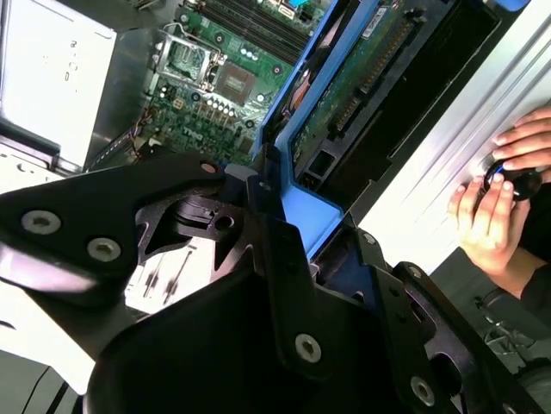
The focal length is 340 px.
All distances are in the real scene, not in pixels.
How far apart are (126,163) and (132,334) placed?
0.387 m

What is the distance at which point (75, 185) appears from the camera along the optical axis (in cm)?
7.8

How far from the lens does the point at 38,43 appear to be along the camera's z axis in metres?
0.266

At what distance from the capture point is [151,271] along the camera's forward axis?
0.583 metres

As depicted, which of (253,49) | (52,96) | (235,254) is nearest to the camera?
(235,254)

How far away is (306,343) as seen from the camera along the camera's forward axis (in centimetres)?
6.7

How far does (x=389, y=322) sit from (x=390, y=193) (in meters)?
0.455

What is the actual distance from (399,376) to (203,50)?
39.8 cm

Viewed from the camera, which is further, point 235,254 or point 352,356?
point 235,254

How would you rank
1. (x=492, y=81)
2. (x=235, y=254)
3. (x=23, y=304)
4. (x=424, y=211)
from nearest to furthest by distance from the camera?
(x=23, y=304) → (x=235, y=254) → (x=492, y=81) → (x=424, y=211)

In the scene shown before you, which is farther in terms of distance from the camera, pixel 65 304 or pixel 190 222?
pixel 190 222

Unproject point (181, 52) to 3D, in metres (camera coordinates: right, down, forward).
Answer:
(-0.109, -0.179, 0.395)

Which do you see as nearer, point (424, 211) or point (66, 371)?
point (66, 371)

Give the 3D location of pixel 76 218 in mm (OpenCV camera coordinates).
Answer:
(-41, 3, 71)

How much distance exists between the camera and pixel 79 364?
0.063m

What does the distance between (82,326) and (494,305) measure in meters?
0.926

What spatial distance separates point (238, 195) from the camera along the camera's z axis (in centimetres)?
11.6

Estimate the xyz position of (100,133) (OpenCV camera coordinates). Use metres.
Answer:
(-0.167, -0.069, 0.325)

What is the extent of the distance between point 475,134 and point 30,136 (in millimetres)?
525

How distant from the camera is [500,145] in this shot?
0.464 meters

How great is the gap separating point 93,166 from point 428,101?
1.086ft

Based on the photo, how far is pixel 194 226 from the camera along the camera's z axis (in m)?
0.109

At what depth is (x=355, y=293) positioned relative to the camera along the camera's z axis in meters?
0.105
